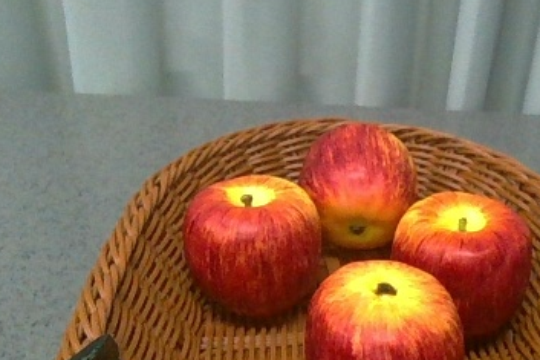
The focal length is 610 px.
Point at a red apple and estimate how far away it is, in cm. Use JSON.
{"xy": [468, 238], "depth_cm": 28.3}
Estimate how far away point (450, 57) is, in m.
0.648
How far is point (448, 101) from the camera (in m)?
0.658
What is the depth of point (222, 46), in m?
0.629
